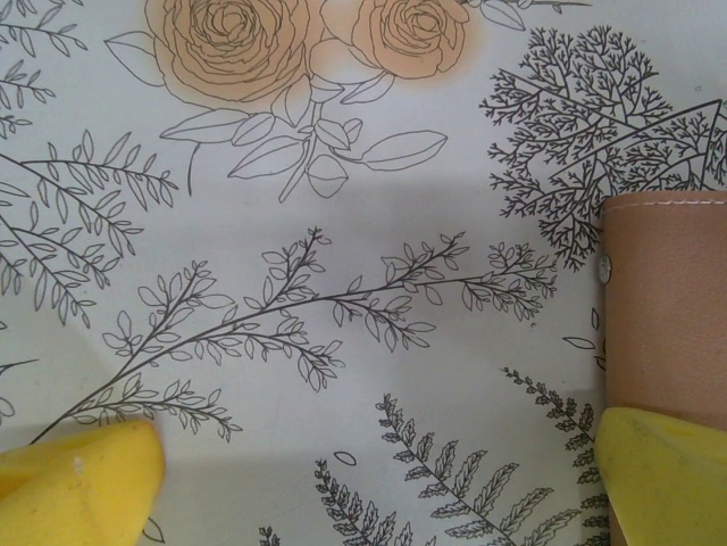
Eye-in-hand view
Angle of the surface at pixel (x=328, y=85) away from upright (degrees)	90°
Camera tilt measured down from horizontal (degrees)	84°
